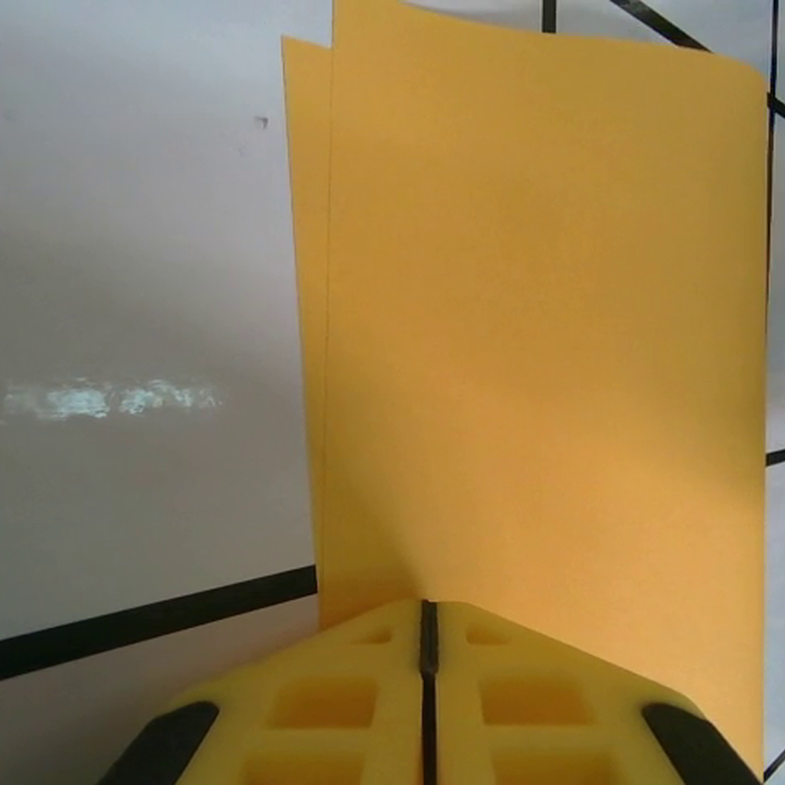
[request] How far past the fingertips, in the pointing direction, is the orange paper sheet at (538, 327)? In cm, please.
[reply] Roughly 3.6 centimetres
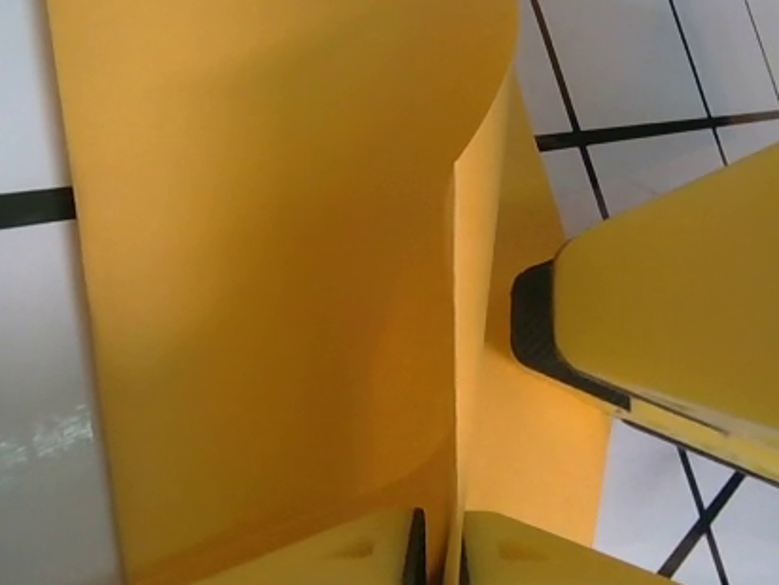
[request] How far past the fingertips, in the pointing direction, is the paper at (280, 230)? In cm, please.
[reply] Roughly 3.2 centimetres
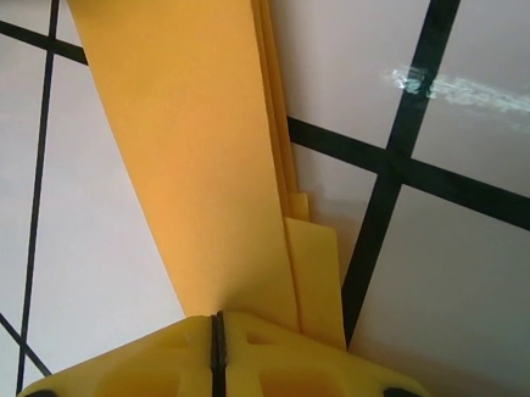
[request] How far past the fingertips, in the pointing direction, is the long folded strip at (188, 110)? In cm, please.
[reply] Roughly 2.1 centimetres
